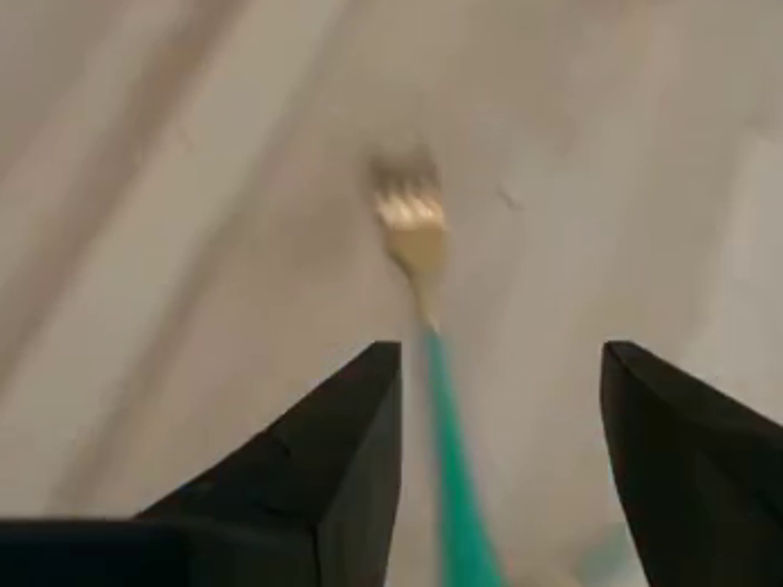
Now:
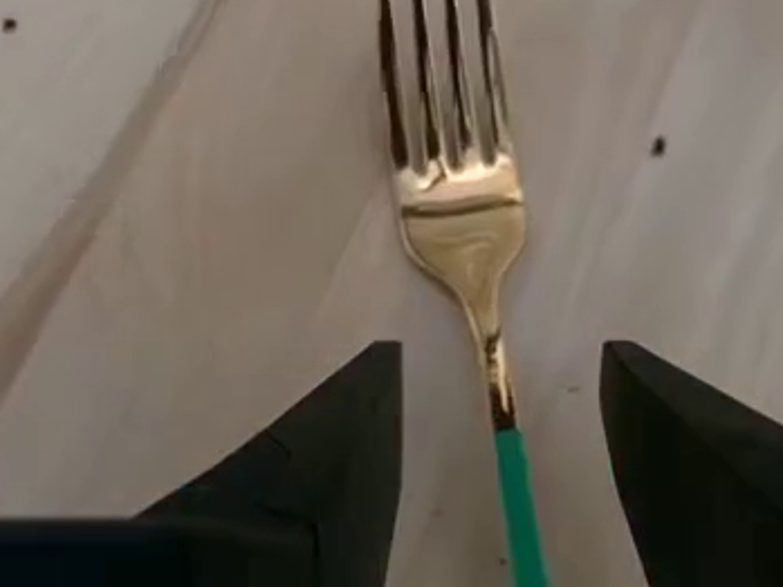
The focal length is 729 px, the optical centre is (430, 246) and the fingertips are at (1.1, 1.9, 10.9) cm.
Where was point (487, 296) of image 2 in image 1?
[429, 274]
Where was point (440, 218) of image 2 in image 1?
[405, 234]
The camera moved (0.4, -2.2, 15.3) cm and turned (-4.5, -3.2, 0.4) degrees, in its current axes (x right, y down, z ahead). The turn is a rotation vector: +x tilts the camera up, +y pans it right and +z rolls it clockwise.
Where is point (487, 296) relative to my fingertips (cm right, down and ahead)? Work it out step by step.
In image 1: (429, 274)
Lens distortion: small
Corrected for the turn = (429, 274) rotated by (4.5, 3.2, -0.4) degrees = (470, 217)
Shift in y = 217 - 296 = -79 px
Pixels from centre = 217 - 246 = -29 px
Depth = (focal length * move down - pixels from centre * move ahead) / shift = (729 * (-2.2) - (-29) * 15.3) / (-79) = (-1603.8 - (-443.7)) / (-79) = -1160.1 / (-79) = 14.7 cm
Right of the camera = (x - centre x) * depth / focal length = (487 - 430) * 14.7 / 729 = 1.1 cm
Down from the camera = (y - centre y) * depth / focal length = (296 - 246) * 14.7 / 729 = 1.0 cm
From the fingertips = (right, down, depth) - fingertips = (1.1, 1.0, 14.7) - (1.1, 1.9, 10.9) = (0.0, -0.9, 3.8) cm
Between the fingers? no
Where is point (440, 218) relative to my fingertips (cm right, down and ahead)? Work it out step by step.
In image 1: (405, 234)
Lens distortion: small
Corrected for the turn = (405, 234) rotated by (4.5, 3.2, -0.4) degrees = (445, 177)
Shift in y = 177 - 218 = -41 px
Pixels from centre = 177 - 246 = -69 px
Depth = (focal length * move down - pixels from centre * move ahead) / shift = (729 * (-2.2) - (-69) * 15.3) / (-41) = (-1603.8 - (-1055.7)) / (-41) = -548.1 / (-41) = 13.4 cm
Right of the camera = (x - centre x) * depth / focal length = (440 - 430) * 13.4 / 729 = 0.2 cm
Down from the camera = (y - centre y) * depth / focal length = (218 - 246) * 13.4 / 729 = -0.5 cm
From the fingertips = (right, down, depth) - fingertips = (0.2, -0.5, 13.4) - (1.1, 1.9, 10.9) = (-0.9, -2.4, 2.5) cm
Between the fingers? no
